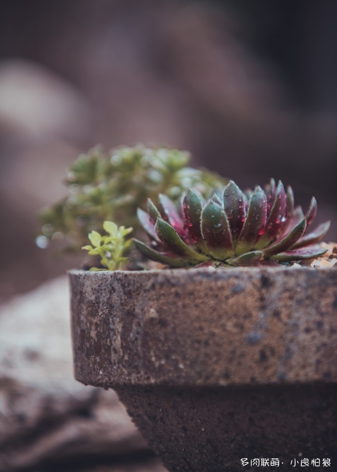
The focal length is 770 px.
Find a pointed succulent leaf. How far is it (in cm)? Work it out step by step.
Position in the image: (252, 222)
Opposite edges: (243, 253), (263, 190)
Size in the image = sqrt((263 - 243)**2 + (253 - 190)**2) = 66 px
Physical size ~ 2.0 cm
Distance from the camera = focal length * physical size / size in the image = 770 * 2.0 / 66 = 23.3 cm
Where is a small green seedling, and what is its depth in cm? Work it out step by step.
Position in the image: (110, 246)
Opposite edges: (104, 270), (115, 223)
Size in the image = sqrt((115 - 104)**2 + (270 - 223)**2) = 48 px
Physical size ~ 1.6 cm
Distance from the camera = focal length * physical size / size in the image = 770 * 1.6 / 48 = 25.7 cm
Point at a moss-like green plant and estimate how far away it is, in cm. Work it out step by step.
Position in the image: (121, 189)
Opposite edges: (40, 217), (215, 173)
Size in the image = sqrt((215 - 40)**2 + (217 - 173)**2) = 180 px
Physical size ~ 7.5 cm
Distance from the camera = focal length * physical size / size in the image = 770 * 7.5 / 180 = 32.1 cm
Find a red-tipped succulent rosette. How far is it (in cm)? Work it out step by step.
Position in the image: (231, 228)
Opposite edges: (136, 239), (329, 225)
Size in the image = sqrt((329 - 136)**2 + (239 - 225)**2) = 194 px
Physical size ~ 6.1 cm
Distance from the camera = focal length * physical size / size in the image = 770 * 6.1 / 194 = 24.2 cm
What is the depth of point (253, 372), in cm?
20.6
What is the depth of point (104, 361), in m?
0.229
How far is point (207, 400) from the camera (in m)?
0.222
